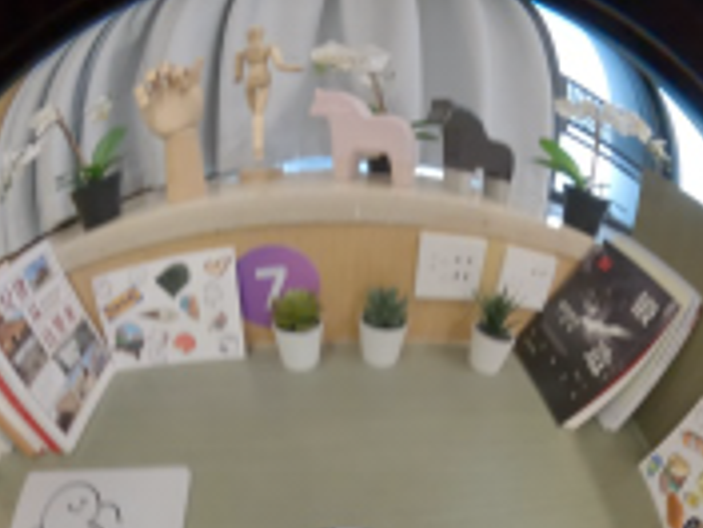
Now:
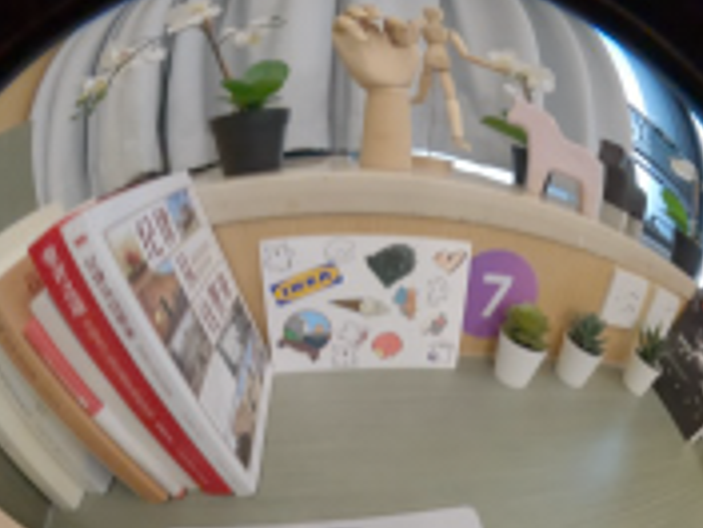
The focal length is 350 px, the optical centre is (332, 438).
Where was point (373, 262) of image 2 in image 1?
[160, 280]
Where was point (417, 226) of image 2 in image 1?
[186, 244]
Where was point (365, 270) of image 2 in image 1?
[156, 287]
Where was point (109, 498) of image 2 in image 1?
[12, 455]
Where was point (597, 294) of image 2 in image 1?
[404, 266]
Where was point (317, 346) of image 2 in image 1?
[138, 348]
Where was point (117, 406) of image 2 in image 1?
out of view
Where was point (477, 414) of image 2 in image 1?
[241, 394]
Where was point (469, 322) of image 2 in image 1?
[251, 315]
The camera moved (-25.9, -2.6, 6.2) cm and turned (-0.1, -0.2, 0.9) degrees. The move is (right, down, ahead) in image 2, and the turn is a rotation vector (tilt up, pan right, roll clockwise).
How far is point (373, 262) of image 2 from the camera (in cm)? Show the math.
In image 1: (160, 280)
Lens distortion: too large to triangulate
Estimated depth ≈ 30.9 cm
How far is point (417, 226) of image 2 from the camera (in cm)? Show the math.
In image 1: (186, 244)
Lens distortion: too large to triangulate
Estimated depth ≈ 28.4 cm
